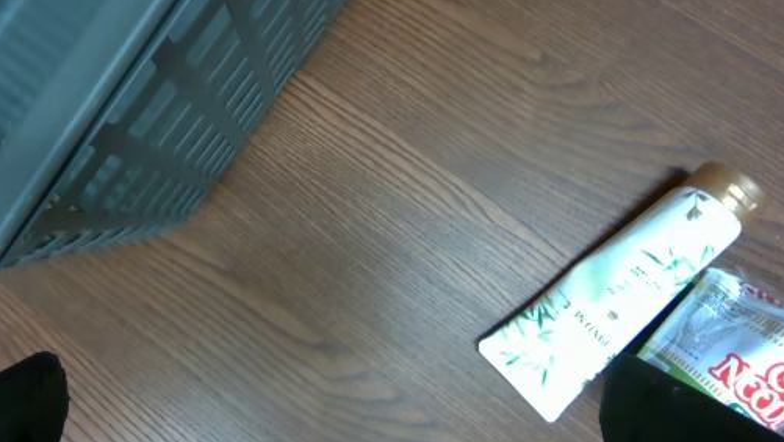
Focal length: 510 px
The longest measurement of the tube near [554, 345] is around 8.3 inches.
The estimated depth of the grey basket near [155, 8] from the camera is 5.4 inches.
